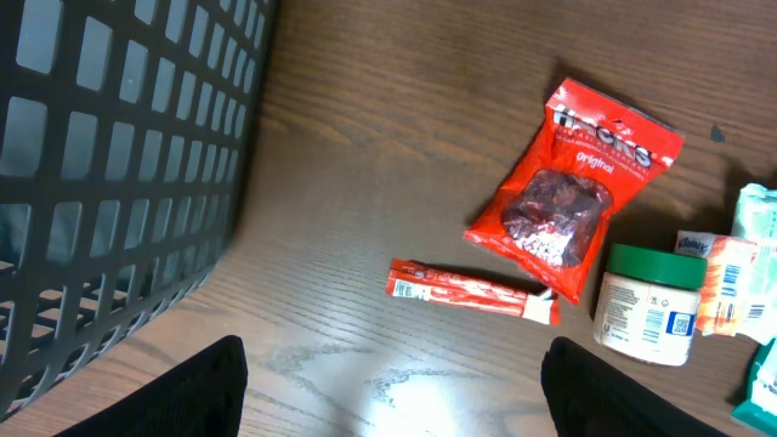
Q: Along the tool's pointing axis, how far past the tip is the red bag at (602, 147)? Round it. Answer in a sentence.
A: I'd say 0.24 m.
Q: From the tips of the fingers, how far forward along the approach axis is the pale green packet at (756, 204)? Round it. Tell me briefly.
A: The pale green packet at (756, 204): 0.23 m.
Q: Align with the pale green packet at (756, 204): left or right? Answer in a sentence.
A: It's right for the pale green packet at (756, 204).
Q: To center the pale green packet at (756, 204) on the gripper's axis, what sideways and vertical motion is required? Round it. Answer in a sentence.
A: It's 0.30 m right and 0.06 m down.
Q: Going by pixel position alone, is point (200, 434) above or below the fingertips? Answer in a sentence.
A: Point (200, 434) appears below the fingertips in the frame.
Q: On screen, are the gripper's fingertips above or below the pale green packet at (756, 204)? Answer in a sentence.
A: The gripper's fingertips appear below the pale green packet at (756, 204) in the picture.
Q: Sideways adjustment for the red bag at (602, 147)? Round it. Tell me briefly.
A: About 0.17 m right.
